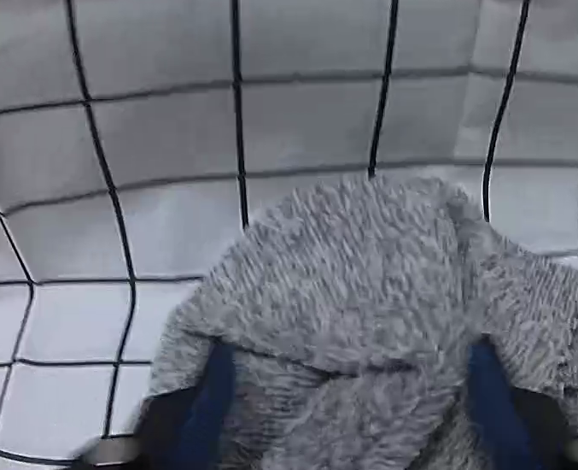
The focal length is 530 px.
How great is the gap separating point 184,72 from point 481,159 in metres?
0.119

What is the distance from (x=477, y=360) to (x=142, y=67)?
0.127 metres

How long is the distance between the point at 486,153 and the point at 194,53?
11.9 cm

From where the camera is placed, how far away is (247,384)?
0.142 m

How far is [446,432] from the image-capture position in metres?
0.128

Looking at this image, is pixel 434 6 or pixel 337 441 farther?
pixel 434 6

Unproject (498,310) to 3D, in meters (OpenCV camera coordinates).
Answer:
(0.061, 0.023, 0.146)

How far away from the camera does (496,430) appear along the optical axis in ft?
0.305

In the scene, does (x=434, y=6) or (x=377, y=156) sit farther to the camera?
(x=377, y=156)

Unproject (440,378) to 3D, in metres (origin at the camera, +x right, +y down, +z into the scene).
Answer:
(0.034, 0.033, 0.115)

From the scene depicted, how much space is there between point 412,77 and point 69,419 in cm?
16.8

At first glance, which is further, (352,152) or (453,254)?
(352,152)

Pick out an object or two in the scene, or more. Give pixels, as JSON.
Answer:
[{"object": "crumpled grey cloth", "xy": [371, 370]}]

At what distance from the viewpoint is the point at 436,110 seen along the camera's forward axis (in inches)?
7.31

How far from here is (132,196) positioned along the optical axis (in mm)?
185

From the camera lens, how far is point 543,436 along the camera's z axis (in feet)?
0.262

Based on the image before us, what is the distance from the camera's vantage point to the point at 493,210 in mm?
212

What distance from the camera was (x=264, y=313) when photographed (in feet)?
0.495
